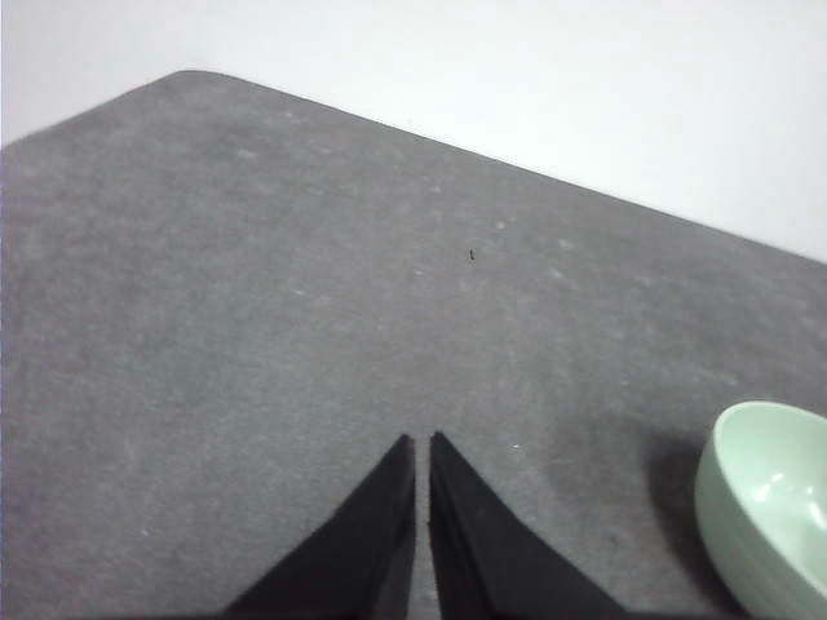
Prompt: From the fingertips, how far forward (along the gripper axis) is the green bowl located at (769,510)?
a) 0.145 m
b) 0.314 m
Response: a) 0.145 m

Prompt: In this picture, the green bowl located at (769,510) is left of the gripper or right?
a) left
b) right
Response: b) right

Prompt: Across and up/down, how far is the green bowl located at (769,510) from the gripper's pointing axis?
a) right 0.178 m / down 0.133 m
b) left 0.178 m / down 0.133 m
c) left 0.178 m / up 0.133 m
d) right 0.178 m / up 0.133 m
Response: a) right 0.178 m / down 0.133 m

